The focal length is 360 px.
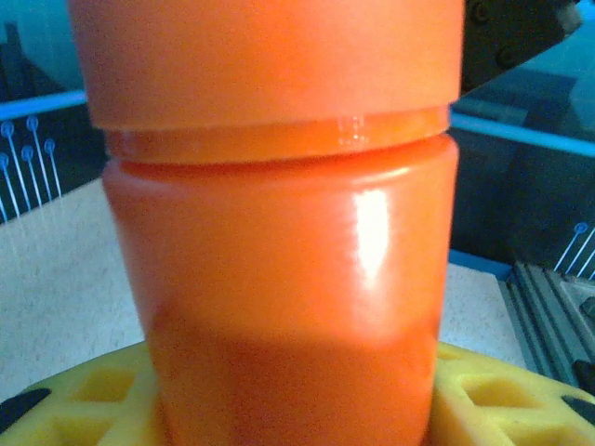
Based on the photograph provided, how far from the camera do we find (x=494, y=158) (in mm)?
551

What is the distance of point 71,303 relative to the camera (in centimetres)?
39.9

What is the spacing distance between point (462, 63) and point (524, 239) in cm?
57.7

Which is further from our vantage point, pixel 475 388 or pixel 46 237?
pixel 46 237

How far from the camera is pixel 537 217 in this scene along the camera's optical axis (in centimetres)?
57.1

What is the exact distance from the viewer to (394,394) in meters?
0.053

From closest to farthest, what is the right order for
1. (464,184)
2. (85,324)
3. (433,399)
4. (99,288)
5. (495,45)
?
(433,399) → (495,45) → (85,324) → (99,288) → (464,184)

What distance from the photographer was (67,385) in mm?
64

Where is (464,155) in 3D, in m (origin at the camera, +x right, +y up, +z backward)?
(0.260, 0.104, -0.561)

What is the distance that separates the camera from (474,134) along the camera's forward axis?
543mm

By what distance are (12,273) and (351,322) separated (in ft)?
1.681

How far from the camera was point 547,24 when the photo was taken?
0.315 ft

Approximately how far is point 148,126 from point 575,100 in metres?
0.626

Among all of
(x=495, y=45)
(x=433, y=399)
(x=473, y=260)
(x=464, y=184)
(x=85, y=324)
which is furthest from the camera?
(x=473, y=260)

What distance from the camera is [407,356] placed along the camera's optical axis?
2.07 inches

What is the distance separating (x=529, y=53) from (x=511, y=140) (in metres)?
0.505

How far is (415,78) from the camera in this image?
0.140ft

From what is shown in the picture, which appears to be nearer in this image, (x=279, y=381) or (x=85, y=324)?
(x=279, y=381)

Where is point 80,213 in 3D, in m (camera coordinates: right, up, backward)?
(-0.334, 0.014, -0.552)

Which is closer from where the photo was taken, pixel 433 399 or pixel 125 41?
pixel 125 41

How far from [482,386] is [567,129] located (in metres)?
0.591

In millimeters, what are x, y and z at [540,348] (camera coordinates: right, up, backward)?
(307, -160, -452)
